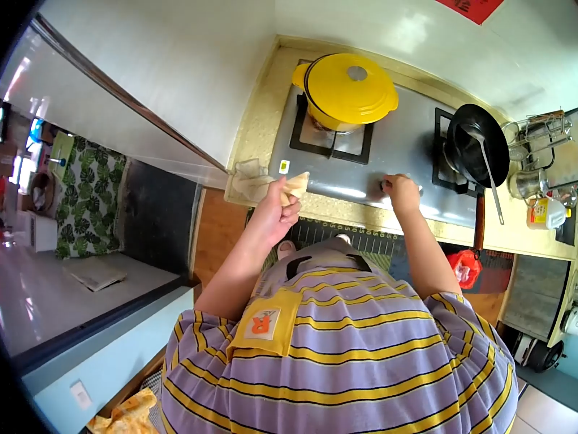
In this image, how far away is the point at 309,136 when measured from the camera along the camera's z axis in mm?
599

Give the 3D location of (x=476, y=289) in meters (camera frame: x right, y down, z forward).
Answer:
(1.697, 0.715, 1.436)

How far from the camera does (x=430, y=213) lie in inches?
23.29

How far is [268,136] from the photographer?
62.0cm

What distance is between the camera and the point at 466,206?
579mm

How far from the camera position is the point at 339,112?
16.53 inches

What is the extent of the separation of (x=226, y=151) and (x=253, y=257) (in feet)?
1.055

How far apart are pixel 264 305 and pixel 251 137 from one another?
0.484 meters

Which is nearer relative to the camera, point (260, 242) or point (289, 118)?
point (260, 242)

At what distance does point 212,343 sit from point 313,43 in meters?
0.779

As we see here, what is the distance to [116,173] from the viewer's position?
4.496 feet

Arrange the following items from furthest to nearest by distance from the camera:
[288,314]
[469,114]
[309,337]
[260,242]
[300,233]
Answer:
[300,233] → [469,114] → [260,242] → [288,314] → [309,337]

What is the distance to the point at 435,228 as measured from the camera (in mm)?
597

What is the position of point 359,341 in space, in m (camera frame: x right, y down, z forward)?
(0.075, 0.142, 0.215)

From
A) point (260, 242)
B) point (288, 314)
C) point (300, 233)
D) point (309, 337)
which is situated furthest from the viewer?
point (300, 233)

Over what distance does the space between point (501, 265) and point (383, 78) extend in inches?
85.86

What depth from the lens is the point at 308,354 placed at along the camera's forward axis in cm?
20.6

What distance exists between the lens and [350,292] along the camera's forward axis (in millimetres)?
305

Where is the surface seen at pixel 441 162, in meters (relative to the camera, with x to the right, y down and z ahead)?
(0.492, -0.177, 0.588)

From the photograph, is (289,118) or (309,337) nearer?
(309,337)

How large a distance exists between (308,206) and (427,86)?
1.988 feet

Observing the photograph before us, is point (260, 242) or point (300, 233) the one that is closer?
point (260, 242)

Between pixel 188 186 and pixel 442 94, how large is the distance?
1.584 meters
